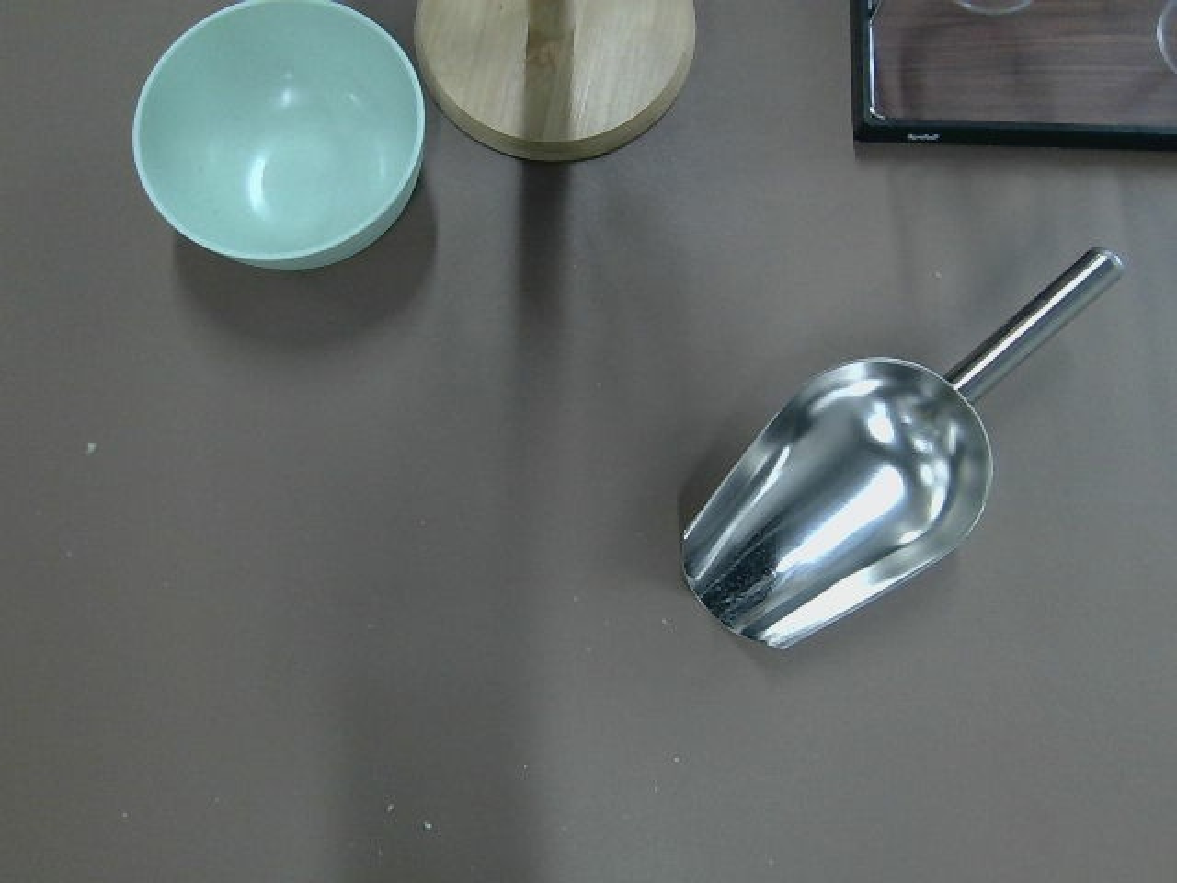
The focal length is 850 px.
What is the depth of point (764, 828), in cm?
39.2
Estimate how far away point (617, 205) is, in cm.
44.8
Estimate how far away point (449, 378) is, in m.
0.431
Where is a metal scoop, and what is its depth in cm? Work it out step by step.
Position in the image: (859, 486)
Endpoints: (866, 359), (969, 531)
Apparent span = √((969 - 866)² + (531 - 359)²) = 200 px
Physical span ≈ 8.9 cm
Distance = focal length × physical span / apparent span = 850 × 8.9 / 200 = 37.8 cm
